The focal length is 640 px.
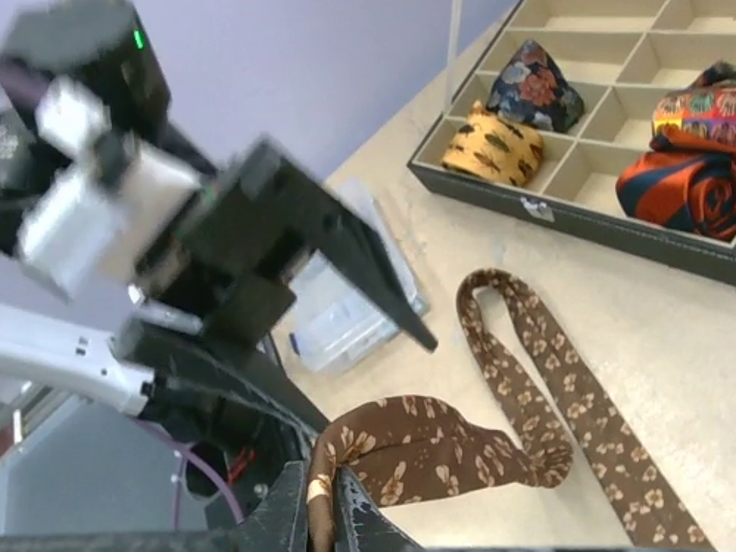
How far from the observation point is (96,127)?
0.920ft

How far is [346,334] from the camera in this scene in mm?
626

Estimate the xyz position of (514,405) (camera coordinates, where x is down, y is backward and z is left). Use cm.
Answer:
(10.3, -51.0, -11.5)

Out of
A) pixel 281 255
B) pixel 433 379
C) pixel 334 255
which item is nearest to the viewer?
pixel 334 255

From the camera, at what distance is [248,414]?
0.649 m

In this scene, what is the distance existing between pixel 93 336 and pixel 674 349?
1.554ft

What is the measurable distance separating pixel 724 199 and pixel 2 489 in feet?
3.295

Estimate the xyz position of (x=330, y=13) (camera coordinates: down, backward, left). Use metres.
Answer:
(-0.299, -0.745, 0.044)

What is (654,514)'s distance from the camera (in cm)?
42.2

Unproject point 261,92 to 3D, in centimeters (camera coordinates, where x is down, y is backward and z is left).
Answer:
(-21.9, -76.9, 12.9)

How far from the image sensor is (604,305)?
1.715ft

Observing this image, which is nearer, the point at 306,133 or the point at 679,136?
the point at 679,136

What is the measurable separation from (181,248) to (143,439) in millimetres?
571

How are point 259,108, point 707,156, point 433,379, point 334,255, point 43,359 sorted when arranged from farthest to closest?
1. point 259,108
2. point 433,379
3. point 43,359
4. point 707,156
5. point 334,255

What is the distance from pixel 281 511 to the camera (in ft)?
0.338

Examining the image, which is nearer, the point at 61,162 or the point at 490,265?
the point at 61,162

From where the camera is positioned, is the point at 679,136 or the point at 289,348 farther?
the point at 289,348

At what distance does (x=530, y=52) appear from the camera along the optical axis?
60.0 cm

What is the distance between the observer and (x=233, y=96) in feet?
2.494

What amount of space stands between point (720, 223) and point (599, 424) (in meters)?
0.164

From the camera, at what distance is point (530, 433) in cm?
48.7

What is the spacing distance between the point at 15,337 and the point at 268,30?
43.3 centimetres

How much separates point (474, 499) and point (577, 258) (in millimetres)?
221
